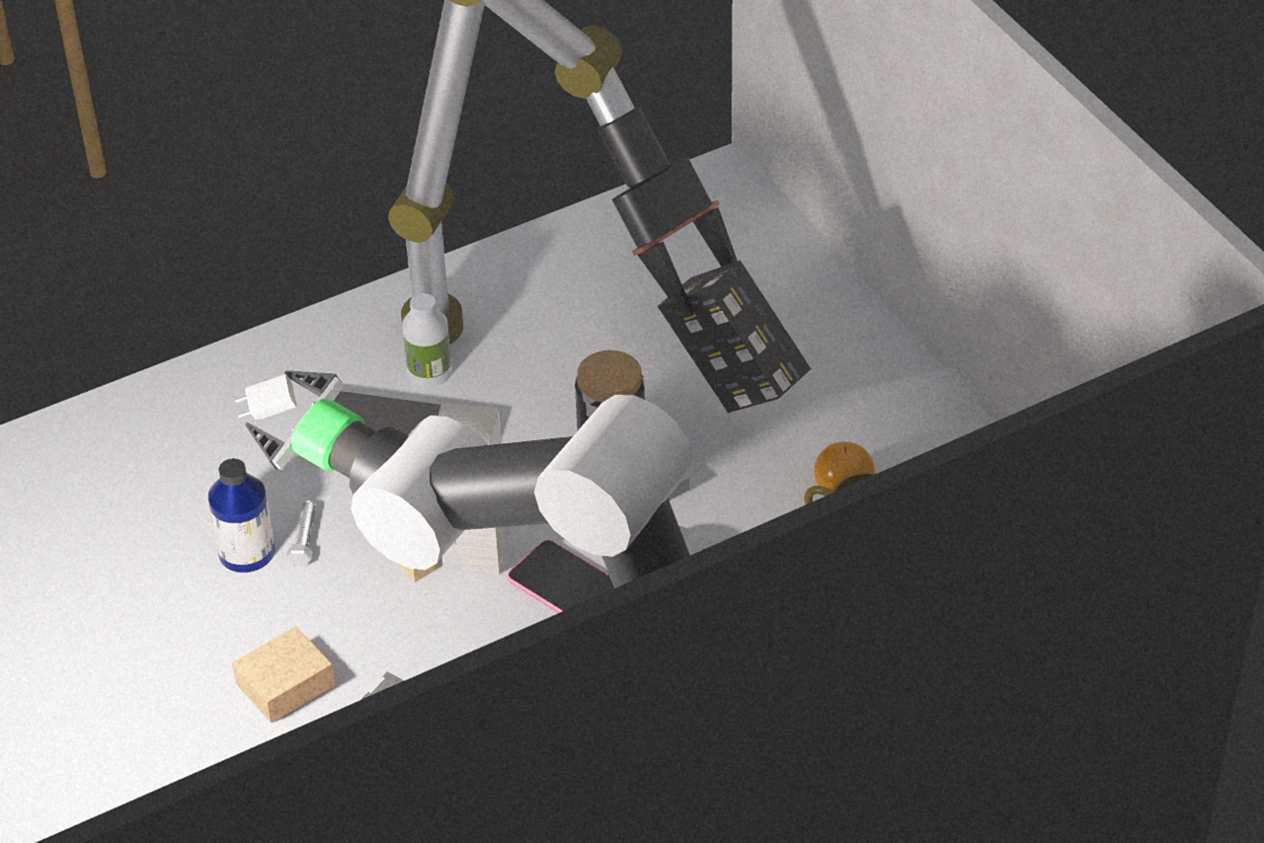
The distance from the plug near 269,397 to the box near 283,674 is 1.0 ft.
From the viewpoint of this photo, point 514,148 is 16.5 ft away.
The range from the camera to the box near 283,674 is 10.2 ft.
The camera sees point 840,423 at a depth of 11.2 ft.
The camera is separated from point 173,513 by 10.9 ft.
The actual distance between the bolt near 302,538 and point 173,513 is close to 0.6 ft.
